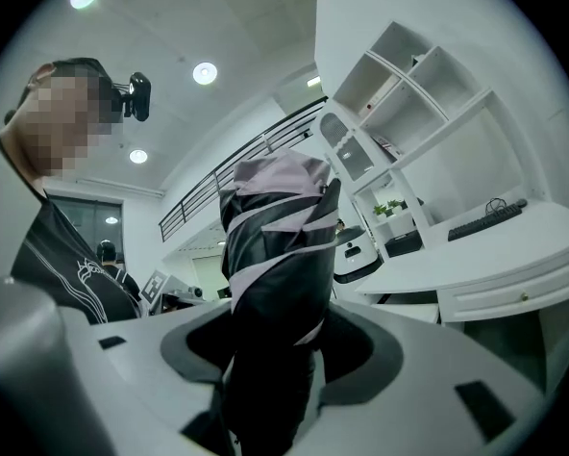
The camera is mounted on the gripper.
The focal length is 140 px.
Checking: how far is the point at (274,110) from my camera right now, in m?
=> Maybe 2.914 meters.
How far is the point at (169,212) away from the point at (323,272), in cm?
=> roughly 504.3 centimeters
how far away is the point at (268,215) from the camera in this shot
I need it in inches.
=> Its depth is about 3.1 inches.
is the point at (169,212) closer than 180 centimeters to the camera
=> no
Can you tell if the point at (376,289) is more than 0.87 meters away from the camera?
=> no
